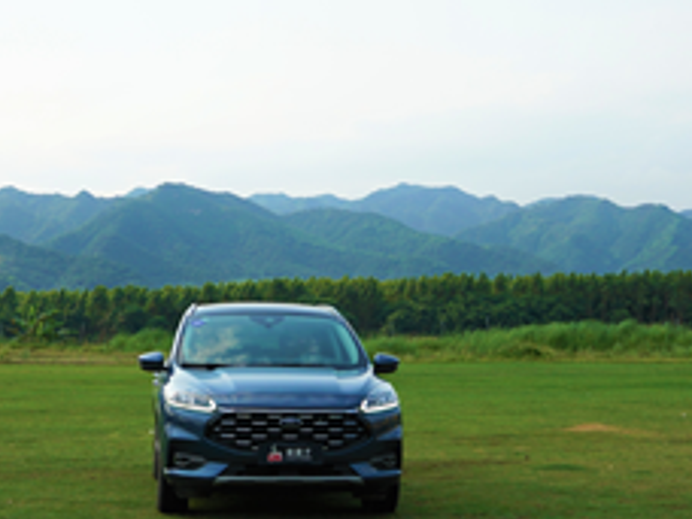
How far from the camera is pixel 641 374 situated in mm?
34754

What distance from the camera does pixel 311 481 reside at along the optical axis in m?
10.7

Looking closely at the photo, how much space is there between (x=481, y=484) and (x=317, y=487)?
2.98m

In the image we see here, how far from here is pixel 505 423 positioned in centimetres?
2003

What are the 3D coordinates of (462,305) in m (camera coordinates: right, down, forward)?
(6.99, 2.73, 78.87)

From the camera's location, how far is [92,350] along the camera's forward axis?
55150mm

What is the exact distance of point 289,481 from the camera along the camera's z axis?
10.6m

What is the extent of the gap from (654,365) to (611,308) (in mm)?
39040

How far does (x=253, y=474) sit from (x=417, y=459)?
16.5 ft

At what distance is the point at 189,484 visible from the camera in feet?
35.2

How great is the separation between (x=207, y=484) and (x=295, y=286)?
58.5m

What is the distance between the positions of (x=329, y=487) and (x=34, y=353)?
146 ft

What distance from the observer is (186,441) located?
35.1 ft

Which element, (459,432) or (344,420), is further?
(459,432)

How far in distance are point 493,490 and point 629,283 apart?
224 ft

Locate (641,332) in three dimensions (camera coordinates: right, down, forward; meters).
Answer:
(11.77, 2.87, 52.75)

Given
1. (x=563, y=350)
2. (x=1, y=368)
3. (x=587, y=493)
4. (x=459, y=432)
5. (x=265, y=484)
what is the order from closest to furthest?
(x=265, y=484) → (x=587, y=493) → (x=459, y=432) → (x=1, y=368) → (x=563, y=350)

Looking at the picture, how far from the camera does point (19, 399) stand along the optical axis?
2549 cm

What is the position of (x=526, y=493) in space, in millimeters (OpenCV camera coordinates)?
(1697, 2217, 12552)

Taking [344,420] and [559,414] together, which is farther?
[559,414]

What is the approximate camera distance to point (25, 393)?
2752 centimetres

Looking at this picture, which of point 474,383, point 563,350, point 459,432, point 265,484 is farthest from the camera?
point 563,350
